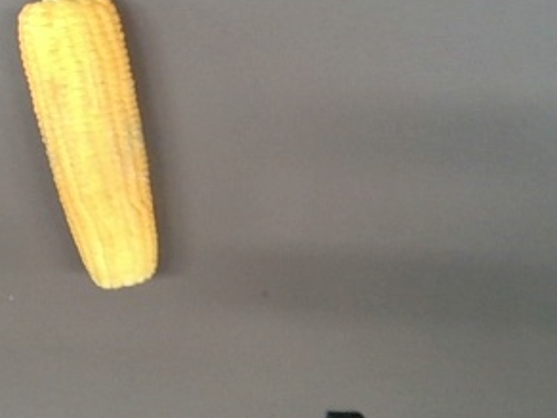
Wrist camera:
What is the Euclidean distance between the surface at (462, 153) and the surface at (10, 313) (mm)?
273 mm.
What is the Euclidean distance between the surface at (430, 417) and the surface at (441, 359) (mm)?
38 mm.
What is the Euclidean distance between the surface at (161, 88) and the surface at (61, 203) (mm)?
82 mm.
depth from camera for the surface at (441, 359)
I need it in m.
0.453 m.
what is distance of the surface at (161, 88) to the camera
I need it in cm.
39.3 cm.
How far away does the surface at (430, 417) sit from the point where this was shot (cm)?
46.3 cm.
